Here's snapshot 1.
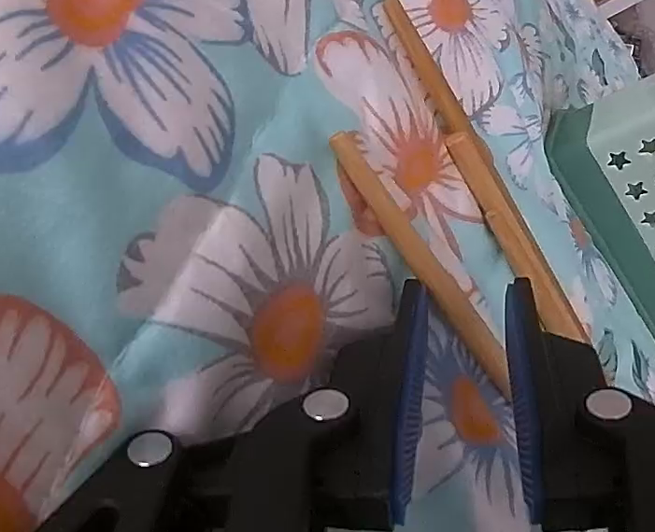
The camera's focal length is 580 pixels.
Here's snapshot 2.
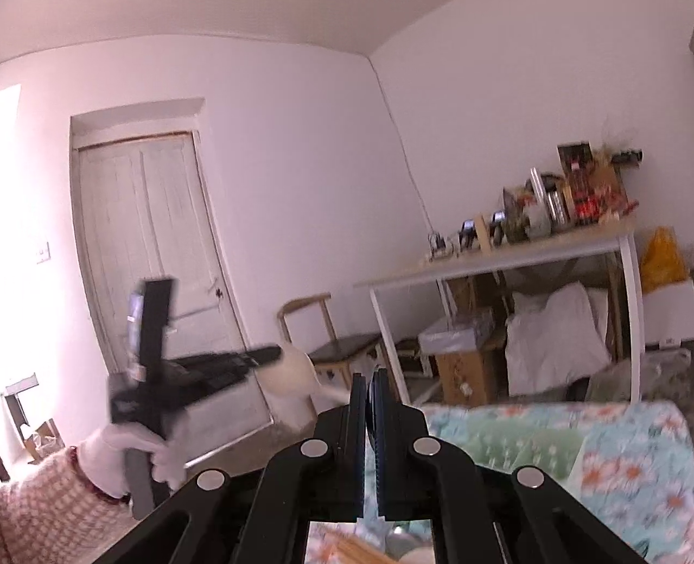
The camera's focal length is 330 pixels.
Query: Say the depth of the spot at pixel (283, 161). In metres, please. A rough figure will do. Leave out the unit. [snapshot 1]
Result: 0.11
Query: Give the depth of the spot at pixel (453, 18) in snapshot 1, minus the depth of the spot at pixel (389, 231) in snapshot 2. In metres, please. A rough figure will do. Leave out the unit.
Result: -2.29
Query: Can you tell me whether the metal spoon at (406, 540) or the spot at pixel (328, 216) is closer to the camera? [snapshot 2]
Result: metal spoon at (406, 540)
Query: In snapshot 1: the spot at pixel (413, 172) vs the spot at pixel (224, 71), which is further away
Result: spot at pixel (413, 172)
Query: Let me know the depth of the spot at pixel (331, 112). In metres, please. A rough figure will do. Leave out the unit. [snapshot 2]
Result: 2.34
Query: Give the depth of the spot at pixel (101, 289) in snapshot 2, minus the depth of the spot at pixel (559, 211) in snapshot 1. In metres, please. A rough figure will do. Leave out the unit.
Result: 1.23
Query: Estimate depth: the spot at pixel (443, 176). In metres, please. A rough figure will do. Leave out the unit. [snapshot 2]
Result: 2.47
